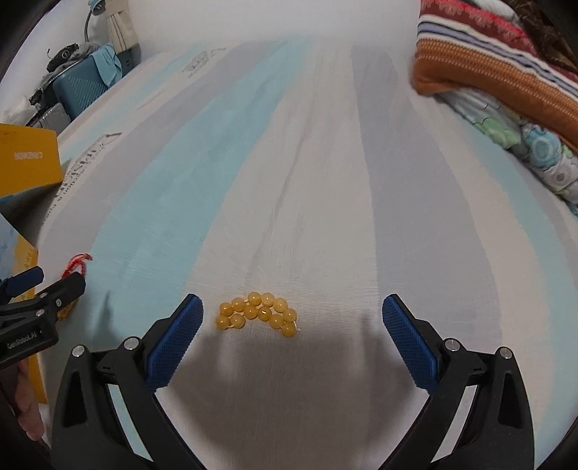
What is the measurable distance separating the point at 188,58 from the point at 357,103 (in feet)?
2.329

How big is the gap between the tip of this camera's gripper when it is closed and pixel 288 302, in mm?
30

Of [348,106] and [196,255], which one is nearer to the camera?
[196,255]

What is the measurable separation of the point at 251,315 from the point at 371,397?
0.340 feet

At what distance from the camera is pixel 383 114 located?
351mm

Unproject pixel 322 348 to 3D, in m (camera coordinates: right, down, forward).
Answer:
(0.018, 0.077, 0.138)

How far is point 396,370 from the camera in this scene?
0.417ft

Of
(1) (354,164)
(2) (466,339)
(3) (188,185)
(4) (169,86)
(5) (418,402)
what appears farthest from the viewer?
(4) (169,86)

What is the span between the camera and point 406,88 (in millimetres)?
464

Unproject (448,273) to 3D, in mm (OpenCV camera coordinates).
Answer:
(144, 35, 171)

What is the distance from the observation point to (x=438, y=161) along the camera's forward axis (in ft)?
0.909

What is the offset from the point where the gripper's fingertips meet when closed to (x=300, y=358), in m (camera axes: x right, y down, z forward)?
(0.002, 0.046, 0.005)

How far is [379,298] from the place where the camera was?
15.9cm

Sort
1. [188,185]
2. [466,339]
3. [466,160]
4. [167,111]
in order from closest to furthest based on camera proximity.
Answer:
[466,339] → [188,185] → [466,160] → [167,111]

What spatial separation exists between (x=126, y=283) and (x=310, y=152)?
248mm

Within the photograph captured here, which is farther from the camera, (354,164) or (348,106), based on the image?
(348,106)

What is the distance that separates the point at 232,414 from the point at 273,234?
14.7cm

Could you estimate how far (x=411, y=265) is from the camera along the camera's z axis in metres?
0.176

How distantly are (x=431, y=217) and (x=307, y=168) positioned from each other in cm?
14.9

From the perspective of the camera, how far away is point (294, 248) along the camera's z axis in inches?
7.18

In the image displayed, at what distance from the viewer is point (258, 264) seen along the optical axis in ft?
0.567

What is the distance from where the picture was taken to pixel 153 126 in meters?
0.321

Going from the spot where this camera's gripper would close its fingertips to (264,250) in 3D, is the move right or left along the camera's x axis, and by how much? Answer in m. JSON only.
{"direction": "left", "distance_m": 0.027}

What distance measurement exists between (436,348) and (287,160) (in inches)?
9.37

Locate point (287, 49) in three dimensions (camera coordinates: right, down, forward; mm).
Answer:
(-28, -643, 570)

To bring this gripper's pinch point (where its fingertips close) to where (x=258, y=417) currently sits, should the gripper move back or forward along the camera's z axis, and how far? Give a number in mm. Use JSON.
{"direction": "back", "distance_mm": 20}
